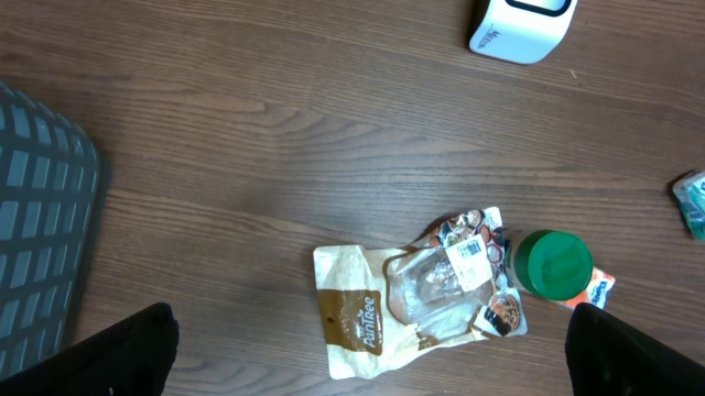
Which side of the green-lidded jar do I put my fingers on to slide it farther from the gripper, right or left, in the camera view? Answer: Left.
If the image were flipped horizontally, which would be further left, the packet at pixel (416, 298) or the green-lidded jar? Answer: The green-lidded jar.
